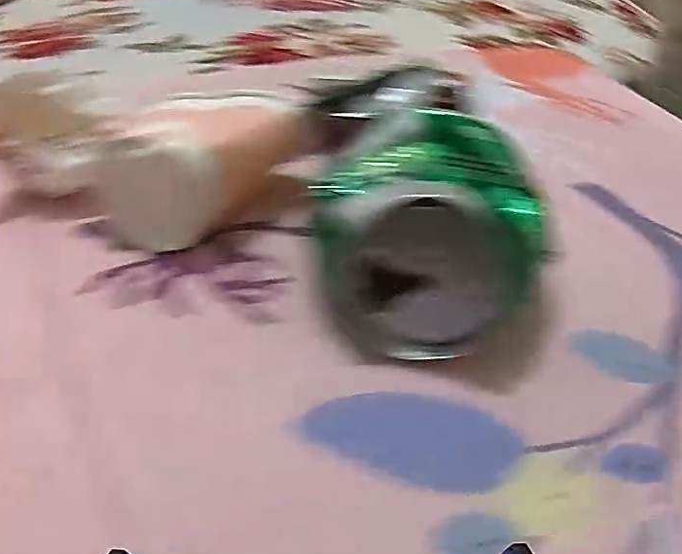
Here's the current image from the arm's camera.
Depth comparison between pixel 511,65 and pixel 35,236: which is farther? Pixel 511,65
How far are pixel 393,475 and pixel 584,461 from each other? 6.5 cm
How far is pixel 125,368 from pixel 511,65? 47.3 cm
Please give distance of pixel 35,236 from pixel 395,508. 20.0 cm
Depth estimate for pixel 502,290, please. 18.1 cm
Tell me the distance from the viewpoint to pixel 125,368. 18.9 cm
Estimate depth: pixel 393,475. 16.6 cm
